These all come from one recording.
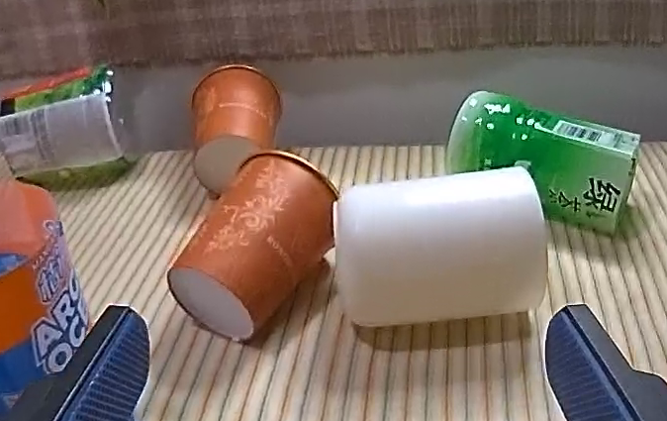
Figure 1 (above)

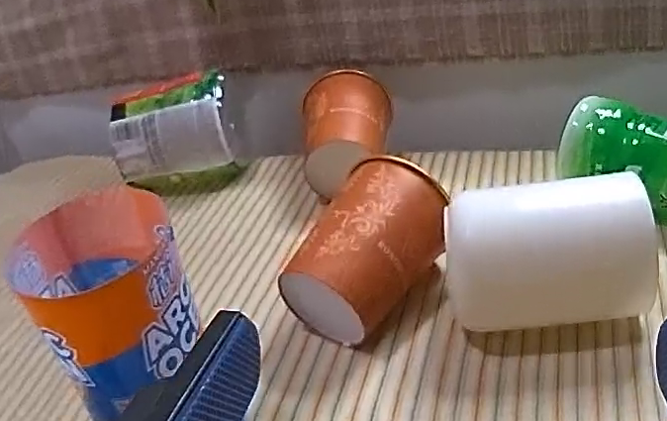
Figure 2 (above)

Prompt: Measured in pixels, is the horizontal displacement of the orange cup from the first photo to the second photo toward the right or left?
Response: right

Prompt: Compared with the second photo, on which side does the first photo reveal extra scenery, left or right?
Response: right

